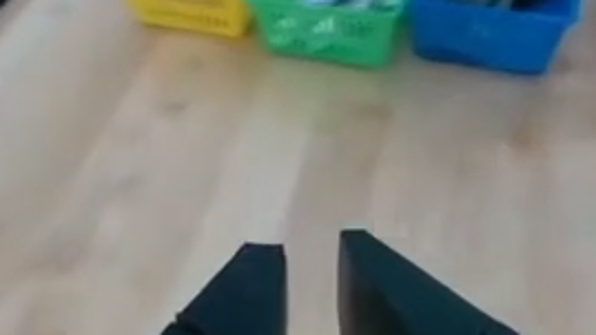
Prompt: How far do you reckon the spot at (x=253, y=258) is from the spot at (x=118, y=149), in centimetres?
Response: 40.3

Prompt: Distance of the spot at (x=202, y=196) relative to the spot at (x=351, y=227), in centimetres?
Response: 9.5

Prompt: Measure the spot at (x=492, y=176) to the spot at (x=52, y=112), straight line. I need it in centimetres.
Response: 30.7

